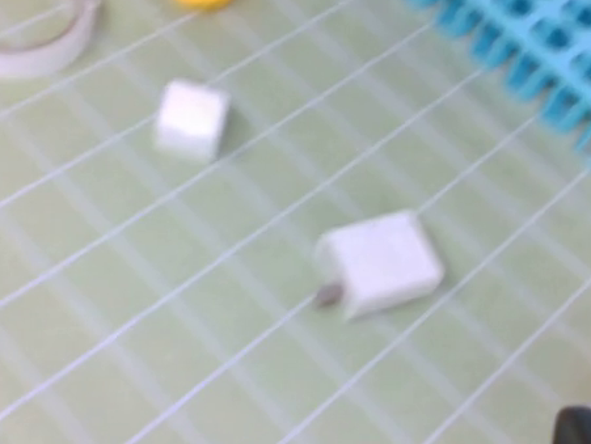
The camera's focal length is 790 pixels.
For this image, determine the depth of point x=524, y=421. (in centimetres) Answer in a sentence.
In this image, the depth of point x=524, y=421 is roughly 41.3 centimetres.
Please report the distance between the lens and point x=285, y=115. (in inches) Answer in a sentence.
The camera is separated from point x=285, y=115 by 19.0 inches.
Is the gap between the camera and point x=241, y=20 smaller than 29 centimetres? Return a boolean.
false
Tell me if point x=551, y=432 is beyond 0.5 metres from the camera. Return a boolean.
false
